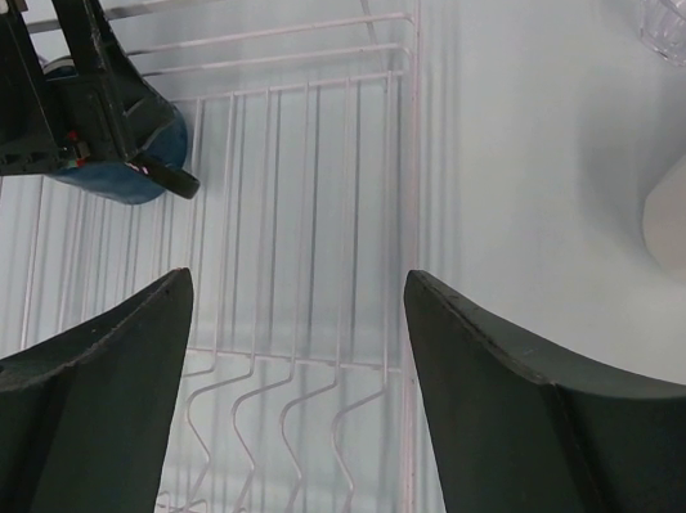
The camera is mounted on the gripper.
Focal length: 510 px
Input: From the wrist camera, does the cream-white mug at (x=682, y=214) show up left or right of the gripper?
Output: Going by the photo, right.
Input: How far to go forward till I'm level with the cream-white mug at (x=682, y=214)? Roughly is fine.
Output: 6 cm.
